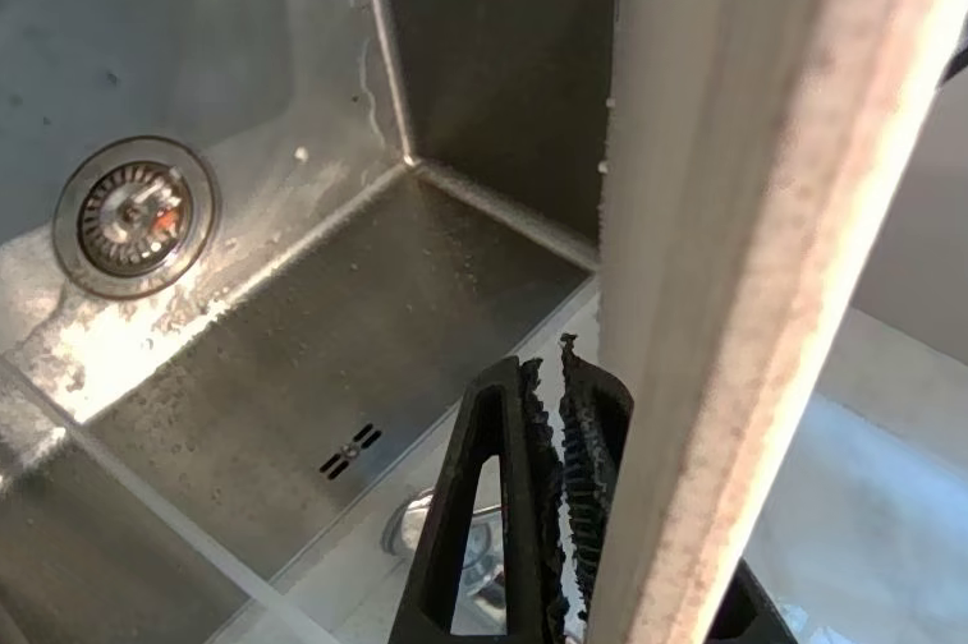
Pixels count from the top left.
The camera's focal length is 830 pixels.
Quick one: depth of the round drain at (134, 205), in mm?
545 mm
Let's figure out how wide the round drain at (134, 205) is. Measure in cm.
11.6 cm
